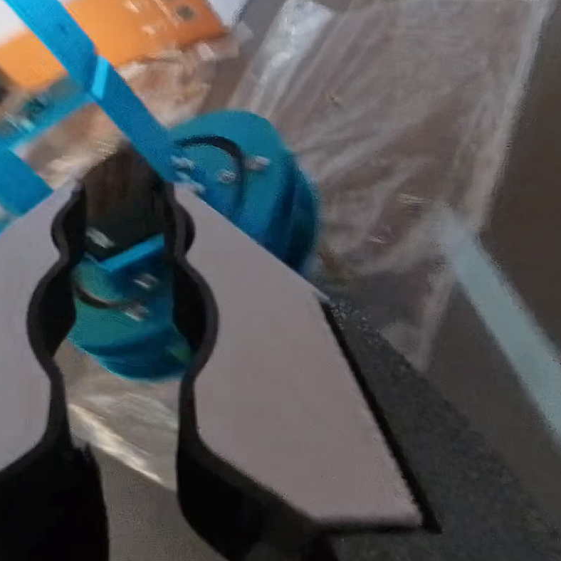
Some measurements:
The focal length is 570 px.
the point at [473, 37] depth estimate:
12.7 inches.
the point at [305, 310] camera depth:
3.9 inches.
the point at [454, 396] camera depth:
8.8 inches.
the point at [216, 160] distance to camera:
9.4 inches.
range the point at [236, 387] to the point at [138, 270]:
5.1 inches.
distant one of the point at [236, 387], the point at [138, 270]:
The point at [138, 270].
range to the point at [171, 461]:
10.1 inches.
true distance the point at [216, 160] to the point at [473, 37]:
6.6 inches.
